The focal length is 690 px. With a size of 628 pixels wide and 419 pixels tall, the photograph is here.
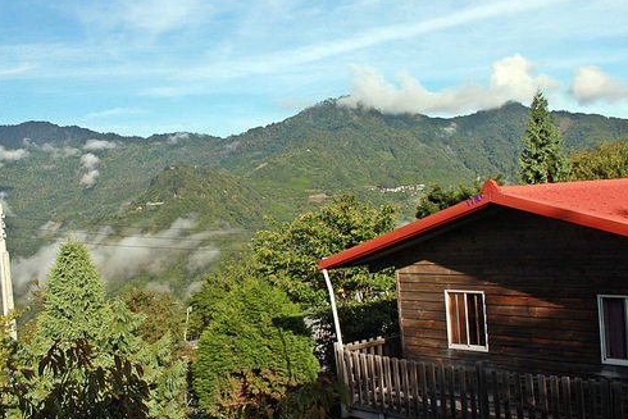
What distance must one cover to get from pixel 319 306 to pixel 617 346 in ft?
51.8

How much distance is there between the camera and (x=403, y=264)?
48.8 ft

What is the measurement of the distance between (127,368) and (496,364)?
34.4ft

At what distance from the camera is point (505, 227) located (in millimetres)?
13008

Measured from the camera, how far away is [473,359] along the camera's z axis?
13606 mm

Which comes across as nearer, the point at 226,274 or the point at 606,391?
the point at 606,391

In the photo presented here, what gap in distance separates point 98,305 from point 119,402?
51.9ft

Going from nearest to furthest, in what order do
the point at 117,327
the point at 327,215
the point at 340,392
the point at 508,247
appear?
the point at 340,392 < the point at 508,247 < the point at 117,327 < the point at 327,215

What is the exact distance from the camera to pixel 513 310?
12.9 m

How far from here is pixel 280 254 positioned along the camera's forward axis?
28.9 metres

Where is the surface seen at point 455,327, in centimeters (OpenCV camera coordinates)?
(288, 240, 1405)

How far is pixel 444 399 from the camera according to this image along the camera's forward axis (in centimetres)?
1245

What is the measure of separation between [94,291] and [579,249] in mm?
12822

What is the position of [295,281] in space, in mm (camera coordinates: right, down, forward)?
(-762, 2920, 27844)

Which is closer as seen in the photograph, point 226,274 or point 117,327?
point 117,327

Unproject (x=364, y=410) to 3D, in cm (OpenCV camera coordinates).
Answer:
(103, 411, 1401)

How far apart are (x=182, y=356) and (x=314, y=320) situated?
802cm

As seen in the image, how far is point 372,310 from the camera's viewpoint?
966 inches

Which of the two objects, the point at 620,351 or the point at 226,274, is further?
the point at 226,274

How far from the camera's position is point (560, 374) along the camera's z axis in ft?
39.8

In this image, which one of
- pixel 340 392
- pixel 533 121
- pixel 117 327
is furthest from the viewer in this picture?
pixel 533 121

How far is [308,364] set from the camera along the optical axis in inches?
784

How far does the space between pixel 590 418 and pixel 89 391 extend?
9.14 metres
